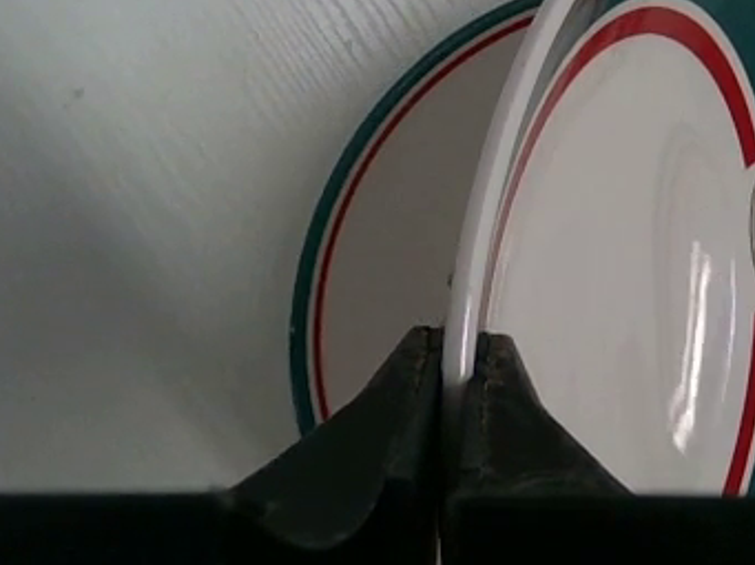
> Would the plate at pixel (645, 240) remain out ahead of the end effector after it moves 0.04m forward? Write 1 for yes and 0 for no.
1
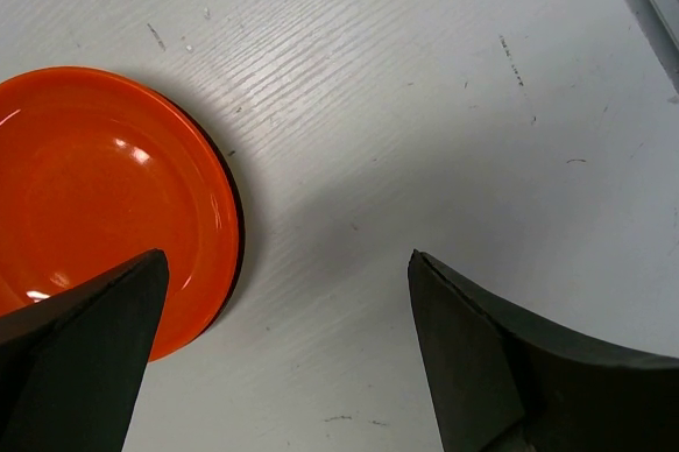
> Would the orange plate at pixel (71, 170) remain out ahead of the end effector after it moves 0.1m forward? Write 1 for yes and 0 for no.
0
